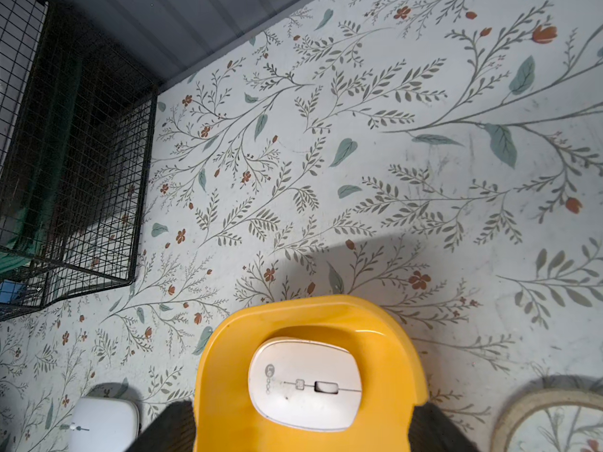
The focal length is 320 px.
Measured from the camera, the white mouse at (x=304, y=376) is 23.7 cm away.
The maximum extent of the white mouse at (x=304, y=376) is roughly 8.9 cm.
